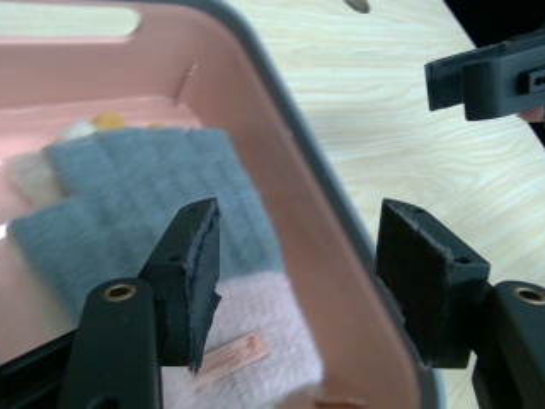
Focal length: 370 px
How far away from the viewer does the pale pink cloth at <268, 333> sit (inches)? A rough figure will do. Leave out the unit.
6

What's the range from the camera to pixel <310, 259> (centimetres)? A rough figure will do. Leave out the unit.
22

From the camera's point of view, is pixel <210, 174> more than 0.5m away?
No.

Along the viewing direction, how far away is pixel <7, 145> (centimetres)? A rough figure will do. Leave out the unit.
21

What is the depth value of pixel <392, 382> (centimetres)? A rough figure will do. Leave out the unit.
19

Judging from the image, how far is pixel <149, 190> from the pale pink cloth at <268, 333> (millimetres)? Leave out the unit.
87

